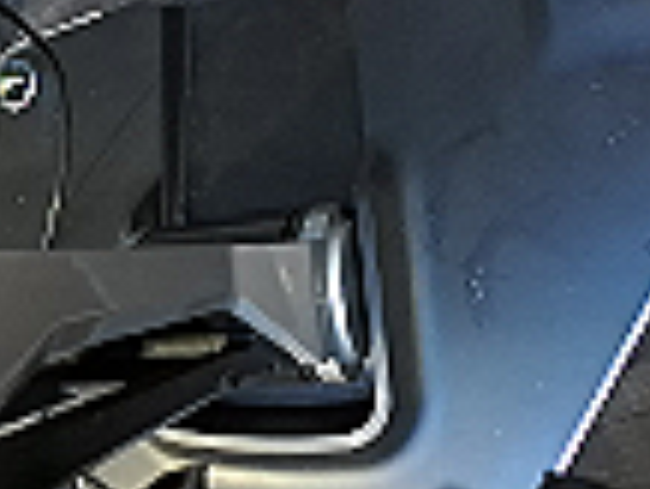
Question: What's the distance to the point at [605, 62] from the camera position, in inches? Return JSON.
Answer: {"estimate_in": 14.4}

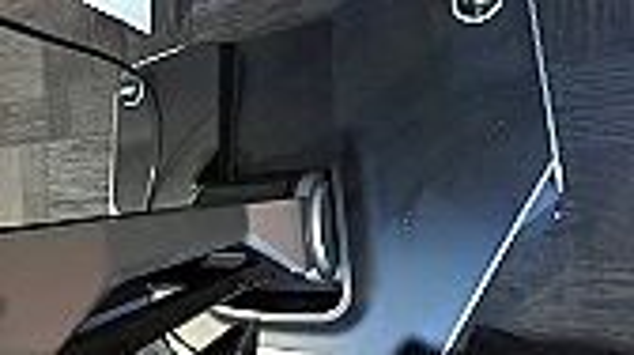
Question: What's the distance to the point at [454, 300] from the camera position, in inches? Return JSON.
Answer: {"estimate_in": 14.1}

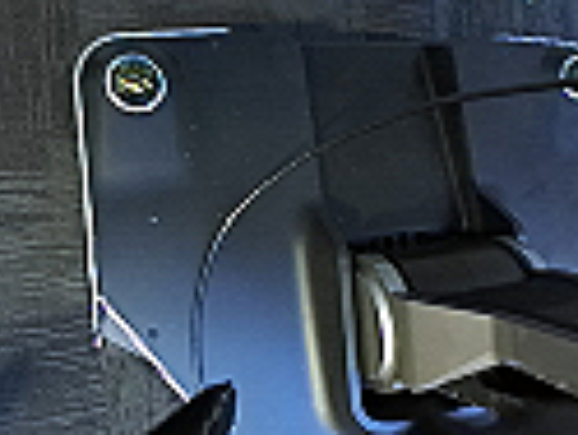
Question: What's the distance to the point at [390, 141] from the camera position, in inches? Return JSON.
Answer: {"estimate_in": 19.6}

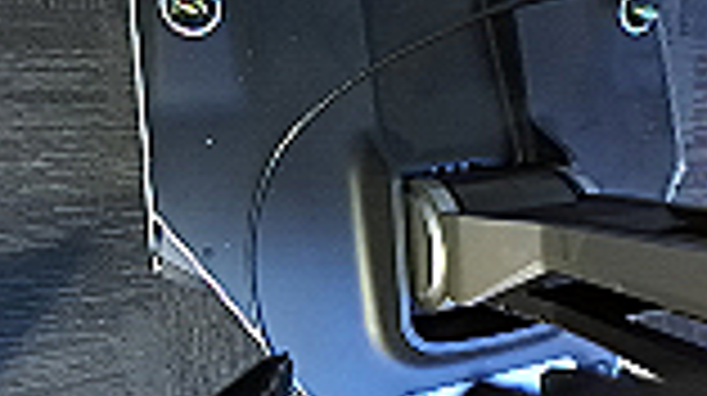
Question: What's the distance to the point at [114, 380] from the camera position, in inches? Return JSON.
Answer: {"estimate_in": 24.8}

